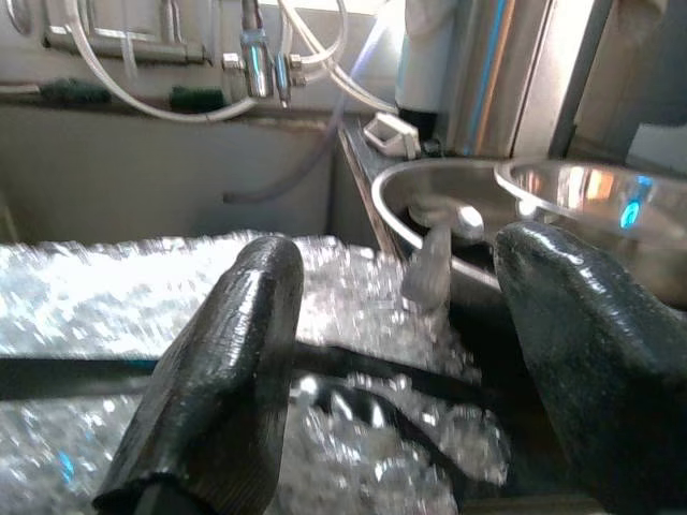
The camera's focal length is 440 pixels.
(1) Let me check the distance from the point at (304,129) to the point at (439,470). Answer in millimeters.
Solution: 475 millimeters
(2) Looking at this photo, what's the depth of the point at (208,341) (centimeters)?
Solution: 6.1 centimeters
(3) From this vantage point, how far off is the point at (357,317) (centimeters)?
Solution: 12.3 centimeters
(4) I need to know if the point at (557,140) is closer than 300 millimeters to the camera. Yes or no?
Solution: No
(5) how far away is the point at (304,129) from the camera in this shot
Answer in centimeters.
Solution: 52.1 centimeters
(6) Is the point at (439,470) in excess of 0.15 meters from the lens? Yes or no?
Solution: No
